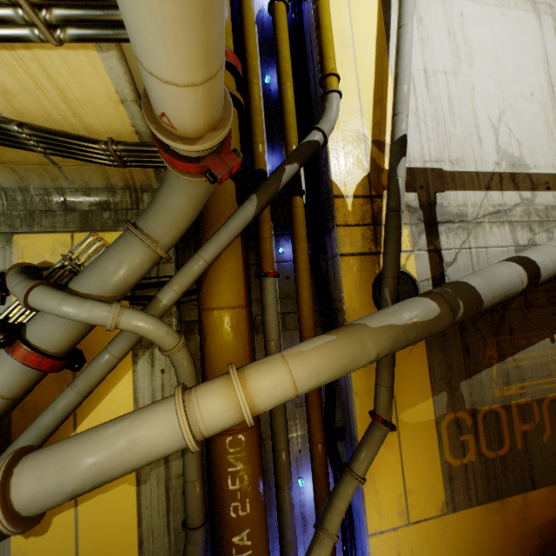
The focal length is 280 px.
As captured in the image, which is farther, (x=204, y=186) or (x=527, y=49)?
(x=527, y=49)

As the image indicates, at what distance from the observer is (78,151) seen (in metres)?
2.88

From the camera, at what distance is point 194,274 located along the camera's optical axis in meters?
3.46

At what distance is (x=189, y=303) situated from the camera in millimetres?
4211

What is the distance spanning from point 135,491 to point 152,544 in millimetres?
668

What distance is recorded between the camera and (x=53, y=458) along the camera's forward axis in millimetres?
2334

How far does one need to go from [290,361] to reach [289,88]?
14.0 feet

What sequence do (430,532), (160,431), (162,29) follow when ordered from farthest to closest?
(430,532) → (160,431) → (162,29)

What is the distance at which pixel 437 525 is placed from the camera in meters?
4.16

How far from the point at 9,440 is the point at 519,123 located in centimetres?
941

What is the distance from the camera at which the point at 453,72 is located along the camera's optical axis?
516 cm

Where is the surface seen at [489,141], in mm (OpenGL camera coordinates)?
(3933, 2544, -5168)

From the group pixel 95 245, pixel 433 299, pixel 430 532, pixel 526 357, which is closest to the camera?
pixel 433 299

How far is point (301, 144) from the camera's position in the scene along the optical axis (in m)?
3.96

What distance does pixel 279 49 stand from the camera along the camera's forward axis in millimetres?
4547

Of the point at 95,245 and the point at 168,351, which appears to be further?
the point at 95,245

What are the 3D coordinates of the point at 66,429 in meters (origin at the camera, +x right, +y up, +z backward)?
(-2.54, -1.82, -3.34)

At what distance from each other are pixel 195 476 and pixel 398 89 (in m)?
6.07

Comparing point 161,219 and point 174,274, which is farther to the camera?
point 174,274

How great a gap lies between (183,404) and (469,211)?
538cm

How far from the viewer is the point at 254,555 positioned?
339cm

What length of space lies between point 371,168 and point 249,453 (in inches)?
181

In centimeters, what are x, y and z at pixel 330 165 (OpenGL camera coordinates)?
(84, 180, -444)
